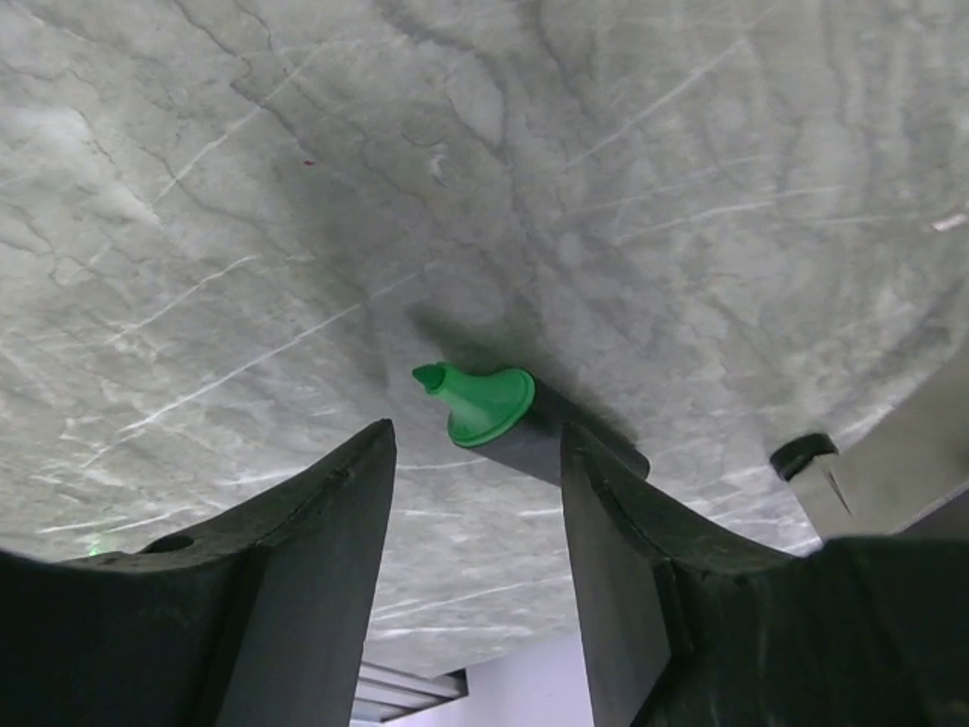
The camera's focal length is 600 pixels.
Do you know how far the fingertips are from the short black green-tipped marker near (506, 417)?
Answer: It's 0.01 metres.
